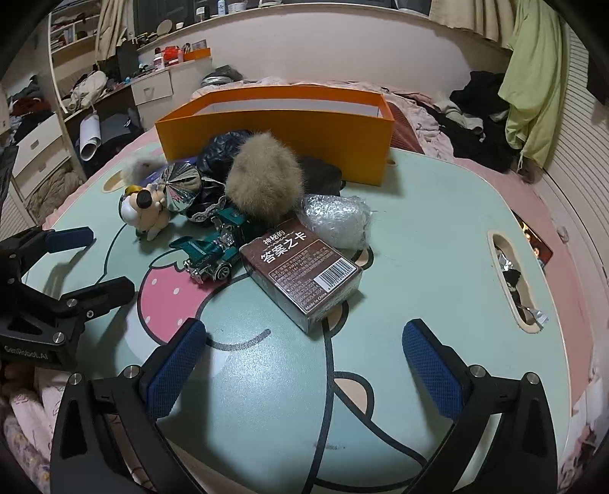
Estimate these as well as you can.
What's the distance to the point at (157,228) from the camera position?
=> 14.6 centimeters.
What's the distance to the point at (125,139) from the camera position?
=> 106.8 centimeters.
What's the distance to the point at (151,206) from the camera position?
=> 13.3 centimeters.
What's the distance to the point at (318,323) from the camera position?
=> 11.2 centimeters.
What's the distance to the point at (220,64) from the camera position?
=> 105.7 centimeters.
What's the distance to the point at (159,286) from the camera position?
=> 12.5 centimeters.
